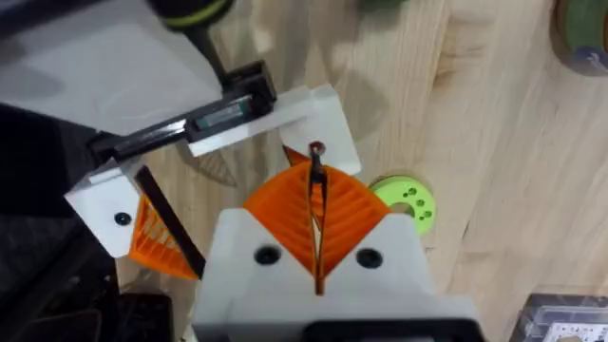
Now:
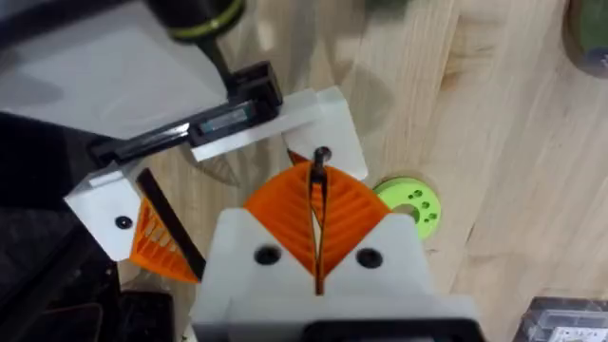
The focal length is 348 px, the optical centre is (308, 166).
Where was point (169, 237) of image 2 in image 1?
[168, 234]
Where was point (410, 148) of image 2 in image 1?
[405, 147]
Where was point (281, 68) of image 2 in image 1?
[276, 69]
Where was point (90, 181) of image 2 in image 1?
[89, 179]
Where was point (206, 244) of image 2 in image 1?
[205, 245]
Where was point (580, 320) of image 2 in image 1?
[576, 316]
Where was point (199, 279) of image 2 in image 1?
[198, 277]
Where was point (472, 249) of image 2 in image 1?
[468, 246]
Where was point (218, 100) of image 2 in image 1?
[213, 96]
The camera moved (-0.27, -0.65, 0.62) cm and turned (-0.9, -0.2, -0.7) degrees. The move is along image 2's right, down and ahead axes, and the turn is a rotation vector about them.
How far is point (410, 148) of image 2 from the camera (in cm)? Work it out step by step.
Match in image 1: (405, 147)
Lens distortion: small
With the camera's turn undone = (405, 147) rotated by (0.9, 0.2, 0.7) degrees = (407, 143)
Parallax in y = 143 - 148 = -5 px, too small to triangulate
Depth ≈ 39.4 cm
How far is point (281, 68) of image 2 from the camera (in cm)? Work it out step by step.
Match in image 1: (276, 69)
Lens distortion: small
With the camera's turn undone = (276, 69) rotated by (0.9, 0.2, 0.7) degrees = (278, 63)
Parallax in y = 63 - 68 = -5 px, too small to triangulate
Depth ≈ 35.4 cm
